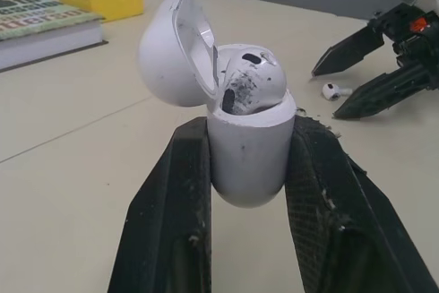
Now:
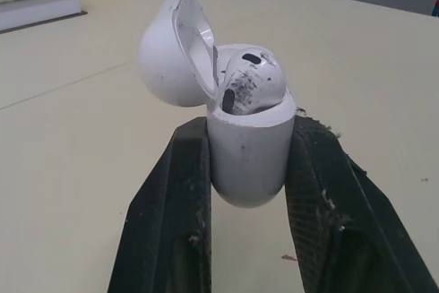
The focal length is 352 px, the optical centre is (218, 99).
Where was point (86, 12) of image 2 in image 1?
[107, 41]
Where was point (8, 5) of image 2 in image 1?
[31, 38]
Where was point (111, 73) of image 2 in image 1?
[140, 107]
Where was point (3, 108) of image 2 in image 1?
[31, 149]
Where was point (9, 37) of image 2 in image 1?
[32, 69]
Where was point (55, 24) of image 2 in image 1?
[76, 55]
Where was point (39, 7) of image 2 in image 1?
[61, 38]
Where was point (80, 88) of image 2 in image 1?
[109, 124]
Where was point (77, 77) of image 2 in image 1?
[105, 112]
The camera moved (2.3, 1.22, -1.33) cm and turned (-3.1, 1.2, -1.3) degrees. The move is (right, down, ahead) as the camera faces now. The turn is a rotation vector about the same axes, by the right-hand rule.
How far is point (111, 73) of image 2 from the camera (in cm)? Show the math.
Same point in image 1: (140, 107)
Lens distortion: small
Without the rotation = (140, 107) rotated by (3.1, -1.2, 1.3) degrees = (132, 86)
Disparity in x = 132 - 111 = 21 px
Pixels from centre = 132 - 218 = -86 px
Depth = (focal length * move right - pixels from centre * move ahead) / disparity = (352 * 2.3 - (-86) * (-1.33)) / 21 = (809.6 - 114.38) / 21 = 695.22 / 21 = 33.1 cm
